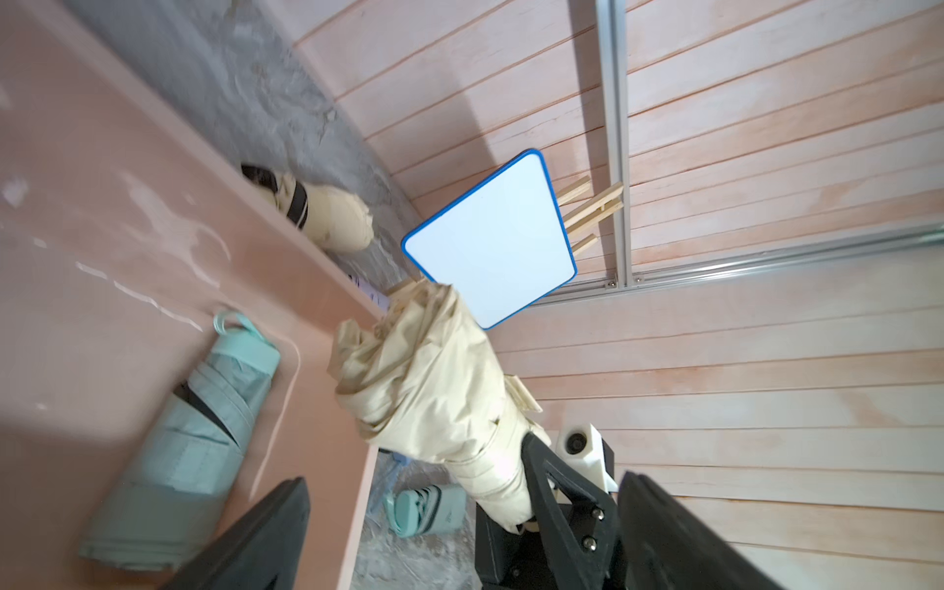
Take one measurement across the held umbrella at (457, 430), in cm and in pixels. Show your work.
Real size ~ 13.8 cm
Edges: (380, 321), (523, 524)
Size in the image = sqrt((523 - 380)**2 + (524 - 321)**2) = 248 px
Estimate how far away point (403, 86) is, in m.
0.482
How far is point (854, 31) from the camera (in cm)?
40.6
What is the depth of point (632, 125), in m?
0.518
